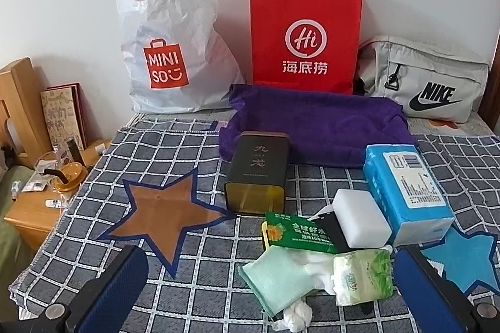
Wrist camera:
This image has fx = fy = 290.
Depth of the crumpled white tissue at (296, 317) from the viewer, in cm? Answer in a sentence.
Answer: Seen from the camera, the crumpled white tissue at (296, 317) lies at a depth of 27.3 centimetres.
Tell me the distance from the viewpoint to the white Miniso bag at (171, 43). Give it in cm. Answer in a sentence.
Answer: In camera coordinates, the white Miniso bag at (171, 43) has a depth of 48.3 centimetres.
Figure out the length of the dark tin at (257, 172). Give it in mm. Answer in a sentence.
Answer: The physical length of the dark tin at (257, 172) comes to roughly 127 millimetres.
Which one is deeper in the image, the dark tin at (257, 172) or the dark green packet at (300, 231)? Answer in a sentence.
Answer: Of the dark green packet at (300, 231) and the dark tin at (257, 172), the more distant from the viewpoint is the dark tin.
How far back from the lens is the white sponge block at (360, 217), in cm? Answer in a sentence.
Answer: From the lens, the white sponge block at (360, 217) is about 33.3 centimetres away.
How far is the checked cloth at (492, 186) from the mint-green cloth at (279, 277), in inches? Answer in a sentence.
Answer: The checked cloth at (492, 186) and the mint-green cloth at (279, 277) sit about 17.4 inches from each other.
